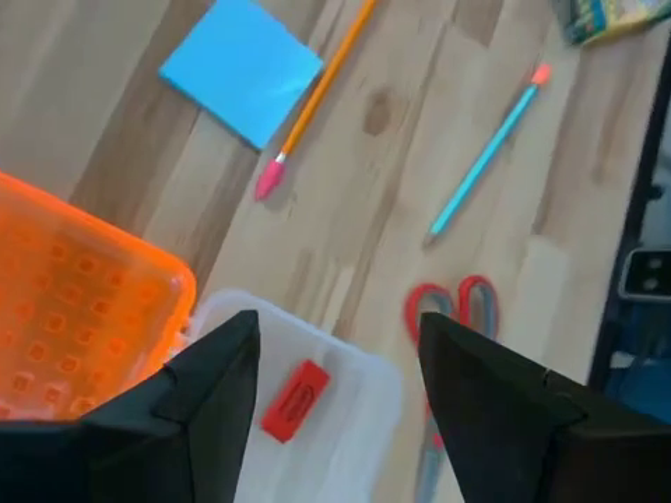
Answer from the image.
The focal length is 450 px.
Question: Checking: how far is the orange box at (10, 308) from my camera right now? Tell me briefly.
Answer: Close to 23 cm.

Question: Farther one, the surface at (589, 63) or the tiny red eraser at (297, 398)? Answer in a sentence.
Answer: The surface at (589, 63) sits farther back.

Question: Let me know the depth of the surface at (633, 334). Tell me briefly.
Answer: Maybe 39 cm.

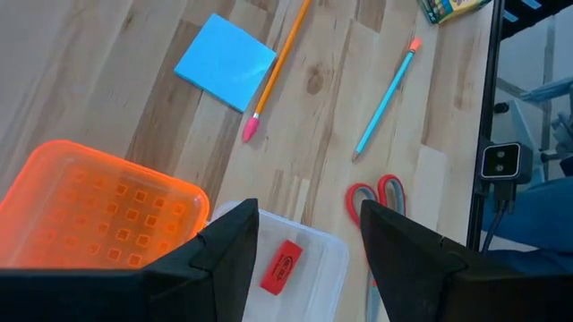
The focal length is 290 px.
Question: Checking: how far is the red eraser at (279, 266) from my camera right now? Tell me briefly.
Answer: Close to 28 cm.

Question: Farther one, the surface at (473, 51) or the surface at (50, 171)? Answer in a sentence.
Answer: The surface at (473, 51) sits farther back.

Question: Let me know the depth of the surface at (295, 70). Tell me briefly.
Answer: Maybe 33 cm.

